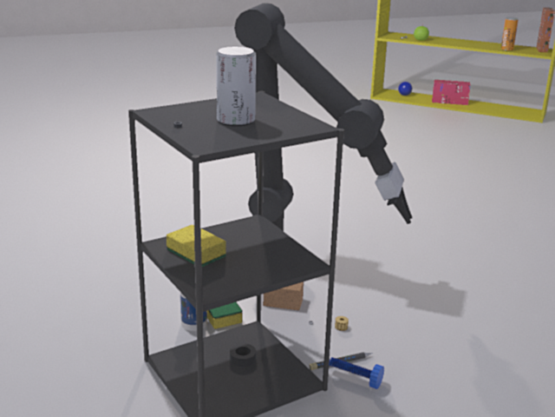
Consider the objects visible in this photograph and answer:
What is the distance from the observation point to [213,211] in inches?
87.47

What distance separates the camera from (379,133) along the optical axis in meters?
1.664

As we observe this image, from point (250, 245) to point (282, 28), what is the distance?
553 mm

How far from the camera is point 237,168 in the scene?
8.374 feet

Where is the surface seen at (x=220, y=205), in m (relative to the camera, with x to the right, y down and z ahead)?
(-0.176, -0.009, 2.263)

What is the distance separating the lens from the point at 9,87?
3.420 m

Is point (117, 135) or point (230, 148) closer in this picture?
point (230, 148)

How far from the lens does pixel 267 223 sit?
1.512 m

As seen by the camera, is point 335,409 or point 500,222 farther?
point 500,222

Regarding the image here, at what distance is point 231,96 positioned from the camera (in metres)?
1.217

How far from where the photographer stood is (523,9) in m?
5.688

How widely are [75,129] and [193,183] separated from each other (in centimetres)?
190.6

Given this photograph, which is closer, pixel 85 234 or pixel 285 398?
pixel 285 398

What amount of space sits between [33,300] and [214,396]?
0.582 m

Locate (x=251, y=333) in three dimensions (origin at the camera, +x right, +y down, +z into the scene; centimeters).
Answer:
(-5.9, 27.5, 161.7)

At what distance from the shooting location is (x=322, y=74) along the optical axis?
5.433 feet

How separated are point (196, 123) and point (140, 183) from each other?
3.931 ft

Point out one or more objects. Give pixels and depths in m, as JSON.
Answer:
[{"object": "bolt", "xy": [361, 371], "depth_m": 1.475}, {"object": "can", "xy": [236, 86], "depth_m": 1.209}]
